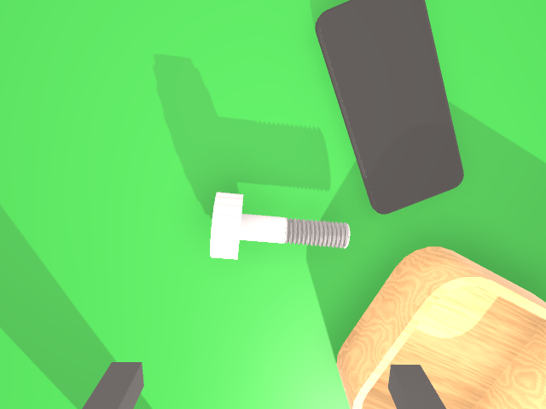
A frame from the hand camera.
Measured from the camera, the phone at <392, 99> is 25.4cm away.
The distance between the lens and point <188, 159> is 26.6cm.
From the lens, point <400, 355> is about 32.7cm away.
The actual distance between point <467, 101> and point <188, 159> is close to 21.7cm.
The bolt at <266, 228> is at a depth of 25.1cm.
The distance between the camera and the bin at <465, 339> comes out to 32.6cm.
